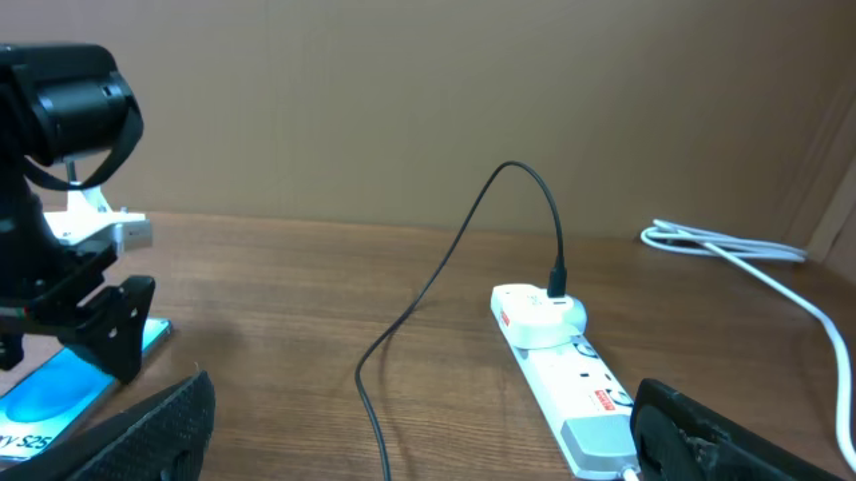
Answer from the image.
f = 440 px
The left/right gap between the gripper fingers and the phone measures ten inches to the left.
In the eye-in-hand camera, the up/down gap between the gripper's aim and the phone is six inches down.
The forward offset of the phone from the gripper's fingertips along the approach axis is six inches.
